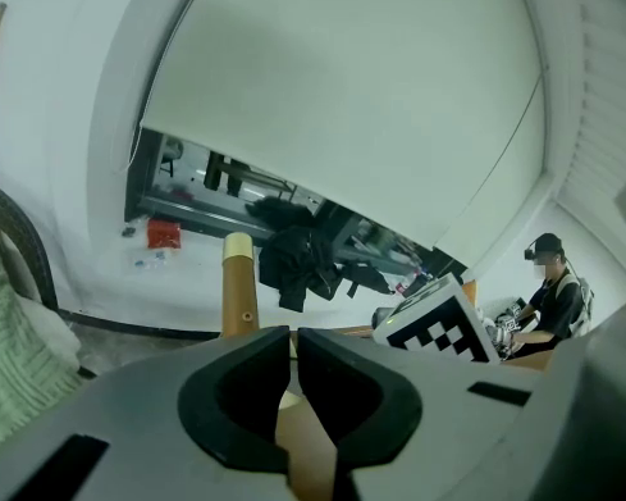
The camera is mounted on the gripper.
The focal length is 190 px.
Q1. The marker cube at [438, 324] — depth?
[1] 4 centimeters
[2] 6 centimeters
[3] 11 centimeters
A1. 3

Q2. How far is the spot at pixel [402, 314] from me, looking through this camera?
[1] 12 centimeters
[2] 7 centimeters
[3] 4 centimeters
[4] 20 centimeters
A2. 1

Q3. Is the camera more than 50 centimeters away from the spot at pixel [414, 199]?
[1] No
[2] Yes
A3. 2

